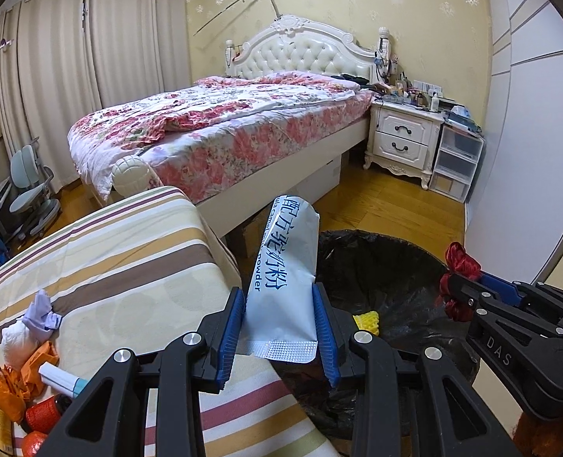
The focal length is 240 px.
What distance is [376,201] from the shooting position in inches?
55.32

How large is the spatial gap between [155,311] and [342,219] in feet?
3.94

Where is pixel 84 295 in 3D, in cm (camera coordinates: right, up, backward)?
(-19.1, -6.4, -16.6)

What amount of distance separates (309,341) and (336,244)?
0.779 feet

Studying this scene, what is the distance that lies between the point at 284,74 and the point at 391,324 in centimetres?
188.8

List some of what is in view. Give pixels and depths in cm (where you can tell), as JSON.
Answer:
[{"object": "white tissue", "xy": [20, 340]}, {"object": "bin", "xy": [397, 284], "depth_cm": 32.8}, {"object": "floral bed", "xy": [234, 128], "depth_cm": 67.8}, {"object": "white nightstand", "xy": [402, 136], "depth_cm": 142.0}, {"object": "white powder sachet", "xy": [287, 276], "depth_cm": 11.4}, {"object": "striped bedcover", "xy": [117, 268], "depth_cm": 19.7}]

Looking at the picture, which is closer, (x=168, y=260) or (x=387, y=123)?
(x=168, y=260)

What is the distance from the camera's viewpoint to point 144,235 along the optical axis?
23.9 cm

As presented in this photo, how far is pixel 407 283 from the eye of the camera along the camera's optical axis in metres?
0.32

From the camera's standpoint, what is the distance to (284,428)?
0.10 meters

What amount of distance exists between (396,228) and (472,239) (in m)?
0.44

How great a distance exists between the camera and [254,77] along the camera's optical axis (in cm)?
221.4

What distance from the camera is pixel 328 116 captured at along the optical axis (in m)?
1.07

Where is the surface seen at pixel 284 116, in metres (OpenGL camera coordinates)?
(0.014, 0.426, -0.839)

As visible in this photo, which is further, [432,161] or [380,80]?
[380,80]

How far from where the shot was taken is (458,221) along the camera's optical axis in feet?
4.03

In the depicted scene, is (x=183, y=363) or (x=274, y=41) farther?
(x=274, y=41)

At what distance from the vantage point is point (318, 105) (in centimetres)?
101.5
